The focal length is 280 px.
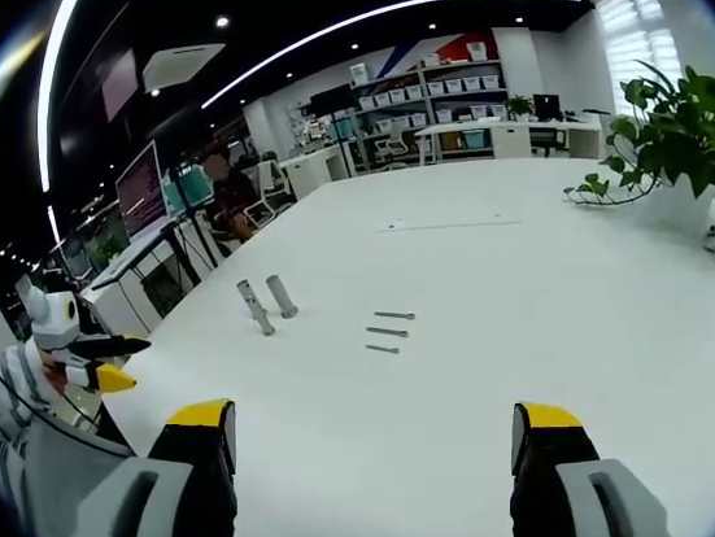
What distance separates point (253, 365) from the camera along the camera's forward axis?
32.3cm

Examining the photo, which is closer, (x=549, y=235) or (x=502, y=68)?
(x=549, y=235)

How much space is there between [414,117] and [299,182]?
8.753ft

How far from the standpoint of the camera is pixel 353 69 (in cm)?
442.8

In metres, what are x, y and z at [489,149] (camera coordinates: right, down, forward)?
(2.283, -2.103, 4.092)

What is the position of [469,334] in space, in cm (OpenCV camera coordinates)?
(11.9, 6.9, 27.1)

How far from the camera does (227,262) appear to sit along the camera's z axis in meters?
0.705

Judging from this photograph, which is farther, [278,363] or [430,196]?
[430,196]

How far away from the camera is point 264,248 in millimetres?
702

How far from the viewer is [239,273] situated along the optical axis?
60.8 cm

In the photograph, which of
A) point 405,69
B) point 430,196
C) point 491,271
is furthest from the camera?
point 405,69

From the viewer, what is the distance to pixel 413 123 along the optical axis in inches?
181.39

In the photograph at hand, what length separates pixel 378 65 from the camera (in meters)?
4.328

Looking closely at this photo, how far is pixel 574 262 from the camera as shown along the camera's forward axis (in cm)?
30.6

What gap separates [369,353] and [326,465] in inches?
5.20

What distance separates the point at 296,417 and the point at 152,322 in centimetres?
200.6

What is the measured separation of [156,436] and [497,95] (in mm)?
5434

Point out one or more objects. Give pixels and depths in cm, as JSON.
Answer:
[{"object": "storage boxes", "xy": [452, 86], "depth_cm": 388.7}]
